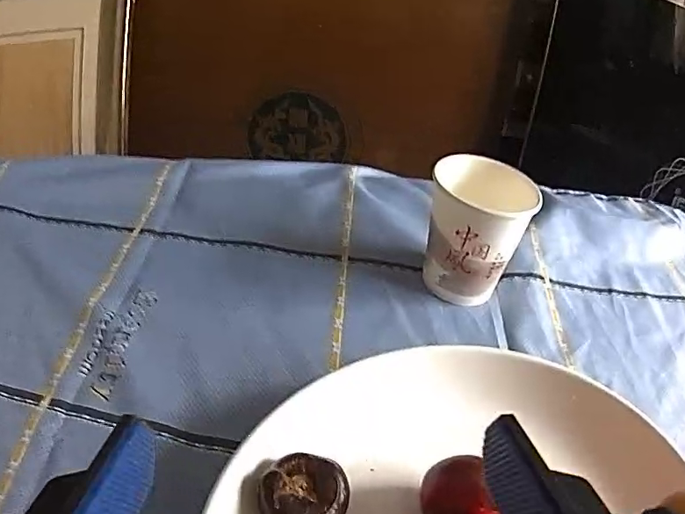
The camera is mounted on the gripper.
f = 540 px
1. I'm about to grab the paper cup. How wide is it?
Around 2 inches.
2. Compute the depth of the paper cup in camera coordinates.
Around 12 inches.
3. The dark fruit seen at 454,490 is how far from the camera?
Around 8 inches.
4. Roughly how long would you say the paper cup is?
Around 4 inches.
